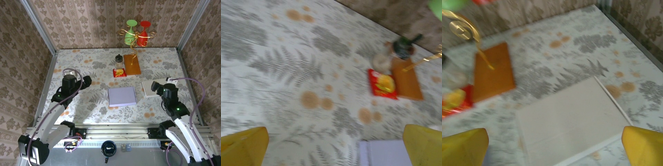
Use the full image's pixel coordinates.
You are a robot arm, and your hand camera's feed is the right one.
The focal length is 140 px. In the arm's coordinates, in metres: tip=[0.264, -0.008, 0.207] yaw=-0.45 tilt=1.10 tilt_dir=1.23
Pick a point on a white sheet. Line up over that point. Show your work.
White sheet: pixel (573, 117)
Where the gripper would land: (576, 165)
Error right in the picture ≈ 0.005 m (measured parallel to the ground, though from here the point appears left of the landing spot)
Error up in the picture ≈ 0.077 m
Picture right, in the arm's axes = (cos(yaw), sin(yaw)) = (cos(-0.45), sin(-0.45)) = (0.900, -0.435)
Picture up, in the arm's axes = (-sin(yaw), cos(yaw)) = (0.435, 0.900)
Move = error right * picture right + error up * picture up = 0.005 * (0.900, -0.435) + 0.077 * (0.435, 0.900) = (0.038, 0.067) m
New position = tip + move = (0.264, -0.008) + (0.038, 0.067) = (0.302, 0.059) m
Length of the move = sqrt(0.038^2 + 0.067^2) = 0.077 m
Lined up already (within 0.02 m)? 0.077 >= 0.02, so no
